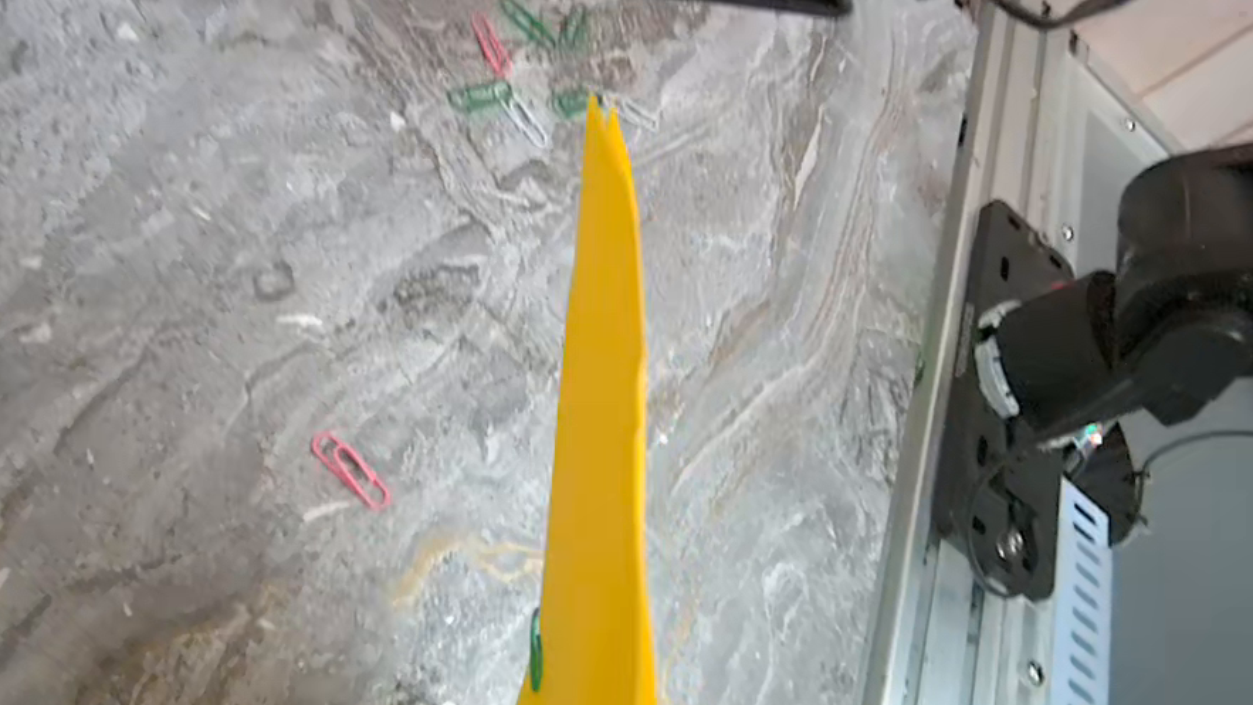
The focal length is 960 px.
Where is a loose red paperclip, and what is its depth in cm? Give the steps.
Pixel: (352, 468)
Edge pixels: (316, 435), (388, 507)
Span in pixels = √((388 − 316)² + (507 − 435)²) = 102 px
Real span ≈ 2.9 cm
Depth = focal length × real span / span in pixels = 960 × 2.9 / 102 = 27.3 cm
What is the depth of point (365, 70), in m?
0.331
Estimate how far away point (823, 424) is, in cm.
39.2
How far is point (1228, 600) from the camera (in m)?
0.511
